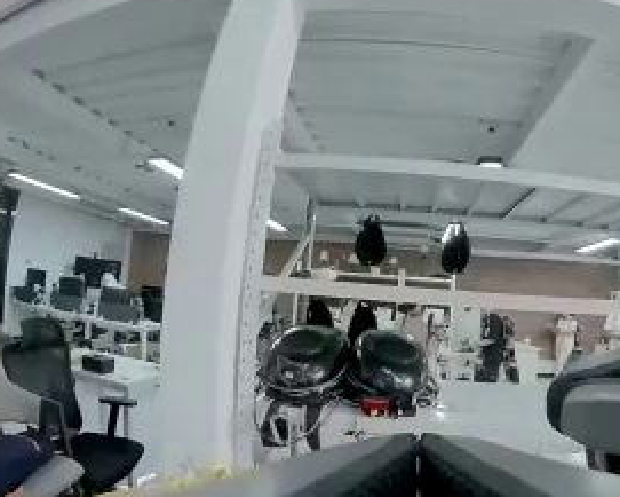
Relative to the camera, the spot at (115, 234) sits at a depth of 602 cm.
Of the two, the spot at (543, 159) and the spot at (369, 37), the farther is the spot at (543, 159).
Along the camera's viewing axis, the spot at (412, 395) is 104 cm out.
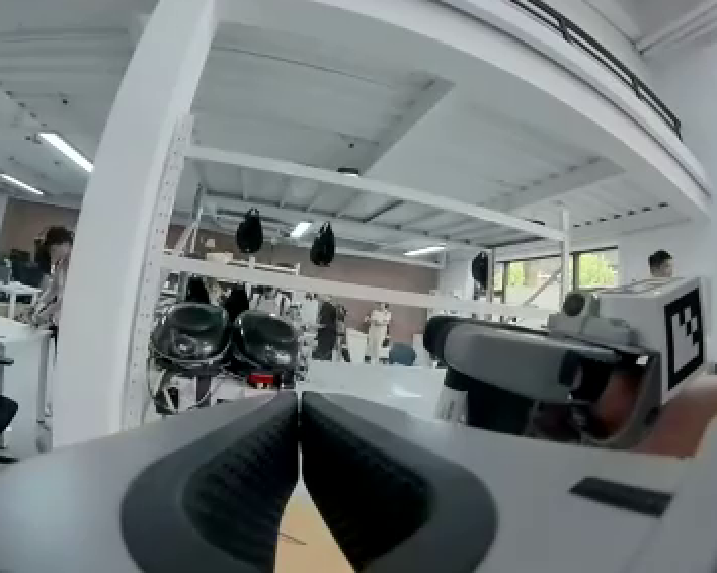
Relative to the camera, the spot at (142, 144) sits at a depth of 78 cm.
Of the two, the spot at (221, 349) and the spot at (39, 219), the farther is the spot at (39, 219).
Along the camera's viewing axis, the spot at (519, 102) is 161 cm out.
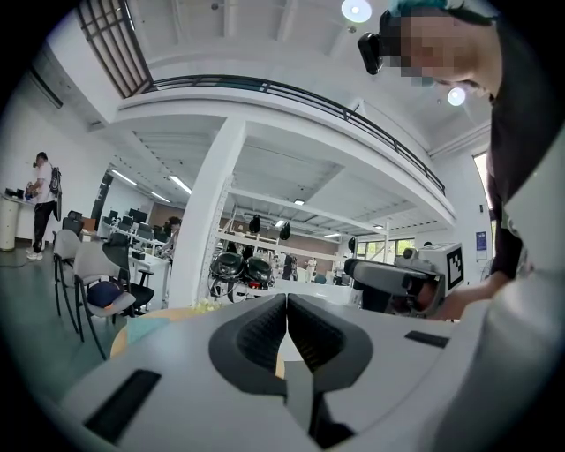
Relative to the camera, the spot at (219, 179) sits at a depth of 105 cm.
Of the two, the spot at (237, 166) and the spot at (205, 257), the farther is the spot at (237, 166).
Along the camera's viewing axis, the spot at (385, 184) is 174 cm out.
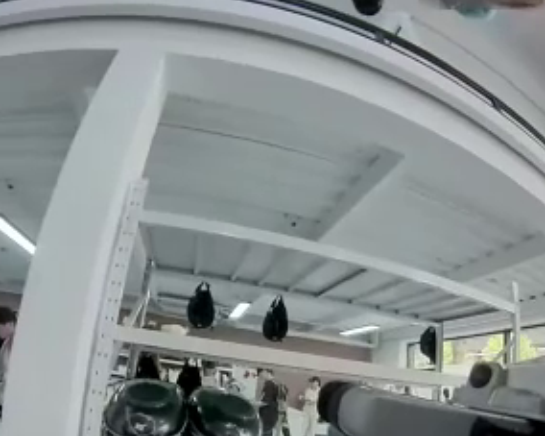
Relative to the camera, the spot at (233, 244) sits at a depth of 116 cm.
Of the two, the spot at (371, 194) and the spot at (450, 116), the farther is the spot at (371, 194).
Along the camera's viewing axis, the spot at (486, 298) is 134 cm out.
